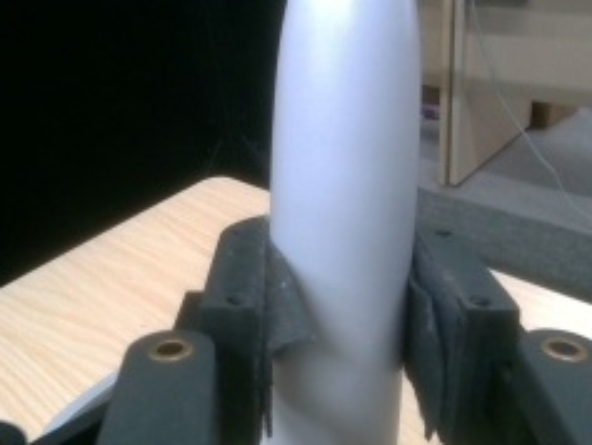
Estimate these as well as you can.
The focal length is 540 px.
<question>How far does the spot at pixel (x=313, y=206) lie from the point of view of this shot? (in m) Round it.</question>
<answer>0.09 meters</answer>
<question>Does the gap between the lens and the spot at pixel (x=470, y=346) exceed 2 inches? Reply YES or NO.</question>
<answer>YES</answer>
